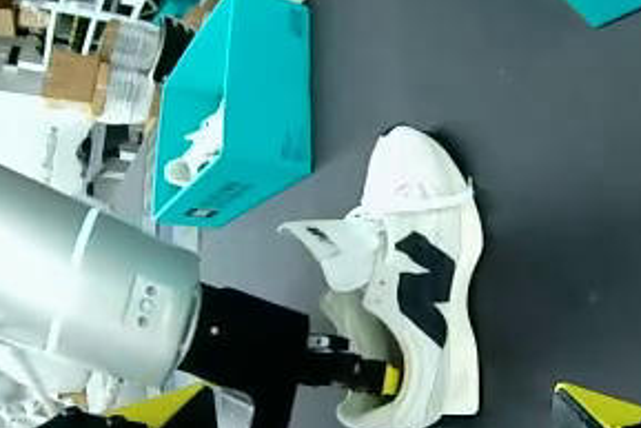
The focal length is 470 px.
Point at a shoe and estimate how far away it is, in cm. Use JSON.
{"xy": [407, 251], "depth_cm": 39.7}
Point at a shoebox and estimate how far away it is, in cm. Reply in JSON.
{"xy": [245, 65], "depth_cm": 60.3}
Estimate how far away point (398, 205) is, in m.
0.405
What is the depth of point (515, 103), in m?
0.405
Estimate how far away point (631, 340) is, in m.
0.306
